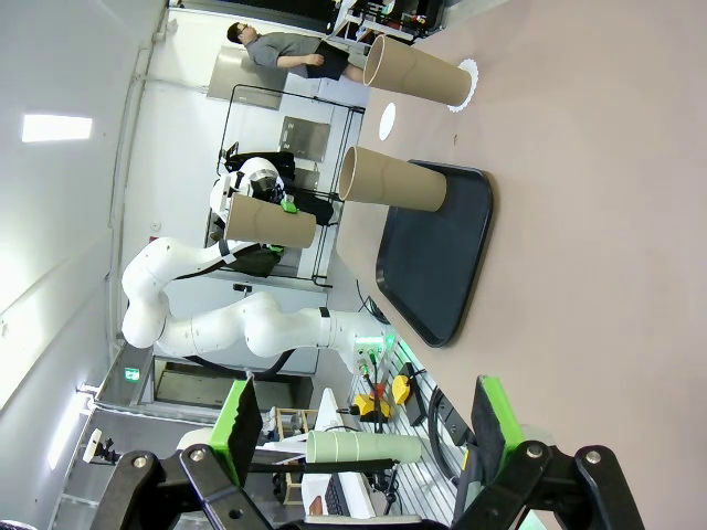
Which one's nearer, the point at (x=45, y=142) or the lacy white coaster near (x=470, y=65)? Going with the lacy white coaster near (x=470, y=65).
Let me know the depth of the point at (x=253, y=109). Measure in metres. Around 3.91 metres.
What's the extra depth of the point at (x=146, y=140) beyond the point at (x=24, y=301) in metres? Something like 1.75 metres.
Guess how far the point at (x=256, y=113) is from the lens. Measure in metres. 3.93 metres from the camera.
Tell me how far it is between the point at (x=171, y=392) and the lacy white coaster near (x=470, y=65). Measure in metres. Estimated: 5.53 metres.
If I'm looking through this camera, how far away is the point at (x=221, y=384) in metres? Roughly 5.45 metres.
